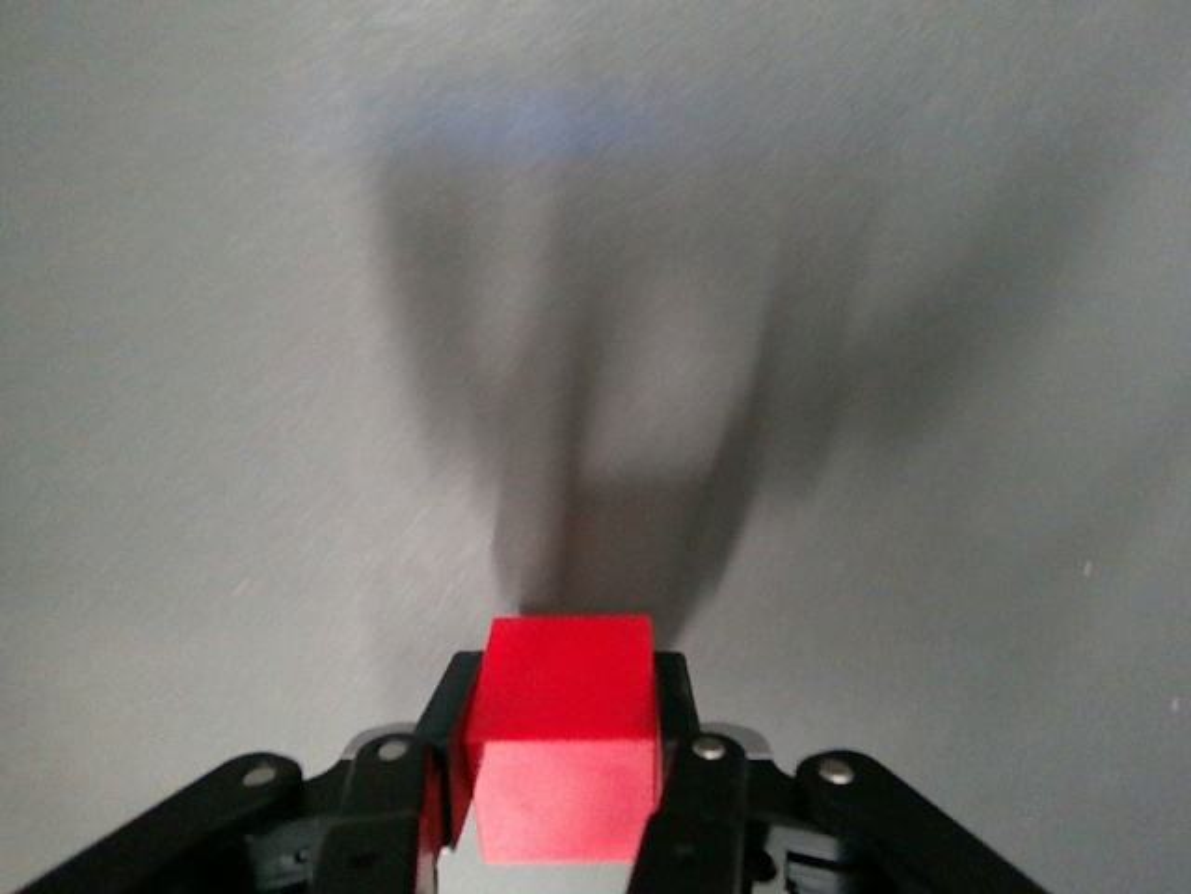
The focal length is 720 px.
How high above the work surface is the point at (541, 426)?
Its height is 0.000 meters.

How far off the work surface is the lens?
It's 0.135 meters up.

